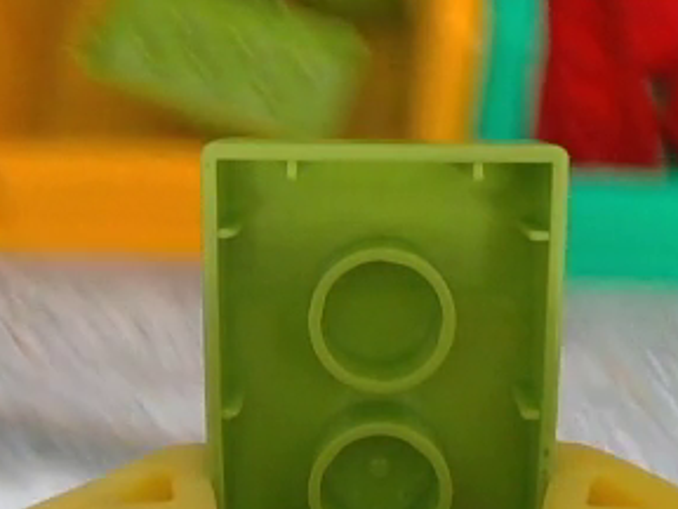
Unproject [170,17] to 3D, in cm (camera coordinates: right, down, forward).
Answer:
(-4.2, -5.8, 22.5)

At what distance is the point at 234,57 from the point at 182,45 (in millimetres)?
13

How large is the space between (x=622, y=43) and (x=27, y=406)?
0.181 meters

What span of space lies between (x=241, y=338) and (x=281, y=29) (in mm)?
156

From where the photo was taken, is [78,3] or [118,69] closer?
[118,69]

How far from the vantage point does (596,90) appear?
0.777 ft

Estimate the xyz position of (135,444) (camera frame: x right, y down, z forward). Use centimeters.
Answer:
(-5.1, 4.7, 24.0)

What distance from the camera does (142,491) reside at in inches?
3.30

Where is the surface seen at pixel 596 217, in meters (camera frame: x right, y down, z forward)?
(0.059, -0.008, 0.210)

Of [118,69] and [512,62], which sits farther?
[118,69]

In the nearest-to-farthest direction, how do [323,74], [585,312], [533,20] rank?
[533,20]
[323,74]
[585,312]

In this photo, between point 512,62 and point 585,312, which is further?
point 585,312

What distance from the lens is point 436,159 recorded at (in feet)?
0.253

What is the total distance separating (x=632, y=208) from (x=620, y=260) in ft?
0.049

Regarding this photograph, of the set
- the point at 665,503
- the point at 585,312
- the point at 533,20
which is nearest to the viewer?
the point at 665,503

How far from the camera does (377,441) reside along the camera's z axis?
8.3cm

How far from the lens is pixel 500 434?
0.082 meters

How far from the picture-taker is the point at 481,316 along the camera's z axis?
0.081 meters

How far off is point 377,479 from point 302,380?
0.43 inches

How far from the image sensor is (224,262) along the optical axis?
80 millimetres

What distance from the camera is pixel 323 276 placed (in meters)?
0.078

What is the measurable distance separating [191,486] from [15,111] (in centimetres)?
17.4

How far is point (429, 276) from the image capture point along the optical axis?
0.078 meters
